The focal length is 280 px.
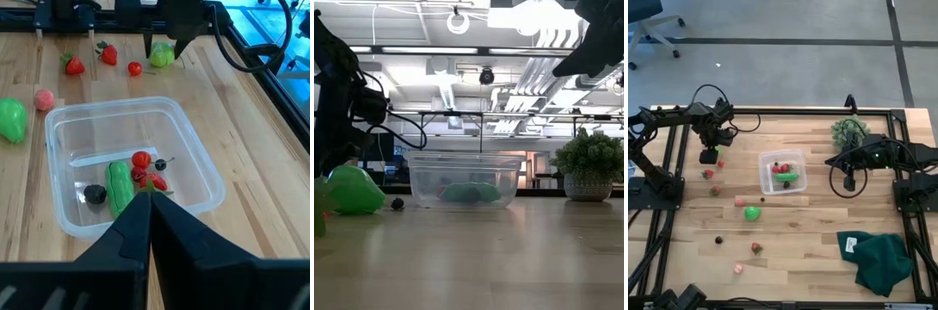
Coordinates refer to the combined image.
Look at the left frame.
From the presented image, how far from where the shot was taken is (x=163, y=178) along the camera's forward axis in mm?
369

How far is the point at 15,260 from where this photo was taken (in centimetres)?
27.4

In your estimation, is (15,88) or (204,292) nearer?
(204,292)

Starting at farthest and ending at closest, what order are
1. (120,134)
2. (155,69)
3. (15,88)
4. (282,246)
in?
(155,69)
(15,88)
(120,134)
(282,246)

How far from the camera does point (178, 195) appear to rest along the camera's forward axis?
1.173 feet

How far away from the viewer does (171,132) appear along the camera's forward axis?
38.1 centimetres

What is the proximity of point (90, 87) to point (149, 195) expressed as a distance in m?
0.409

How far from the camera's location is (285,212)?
0.375m

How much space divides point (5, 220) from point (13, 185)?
4.8 centimetres

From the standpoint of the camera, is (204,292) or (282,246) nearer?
(204,292)

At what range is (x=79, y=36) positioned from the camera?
57.8cm

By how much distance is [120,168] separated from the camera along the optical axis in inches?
13.31

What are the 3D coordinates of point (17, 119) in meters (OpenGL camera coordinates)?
(-0.184, 0.048, -0.354)

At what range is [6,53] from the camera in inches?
19.69

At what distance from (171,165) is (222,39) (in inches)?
16.42

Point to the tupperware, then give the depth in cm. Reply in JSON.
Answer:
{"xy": [190, 129], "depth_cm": 35.1}

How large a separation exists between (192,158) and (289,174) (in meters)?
0.167

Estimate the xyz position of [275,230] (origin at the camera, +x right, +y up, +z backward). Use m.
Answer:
(0.144, -0.092, -0.354)
